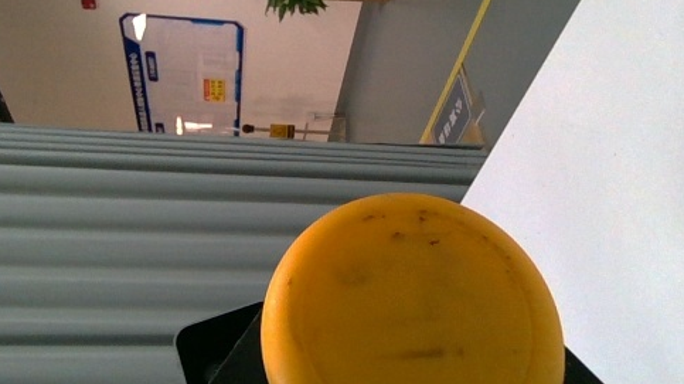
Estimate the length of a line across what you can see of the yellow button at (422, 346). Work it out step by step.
Physical size ~ 3.7 cm
Edges: (262, 346), (562, 346)
Apparent size = 562 - 262 = 300 px
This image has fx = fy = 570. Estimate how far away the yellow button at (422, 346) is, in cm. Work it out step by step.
Depth = focal length * physical size / apparent size = 570 * 3.7 / 300 = 7.0 cm
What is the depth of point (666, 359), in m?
0.39
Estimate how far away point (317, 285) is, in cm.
6.9
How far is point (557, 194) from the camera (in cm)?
53.7
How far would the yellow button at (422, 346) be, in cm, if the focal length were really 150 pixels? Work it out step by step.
Depth = focal length * physical size / apparent size = 150 * 3.7 / 300 = 1.9 cm
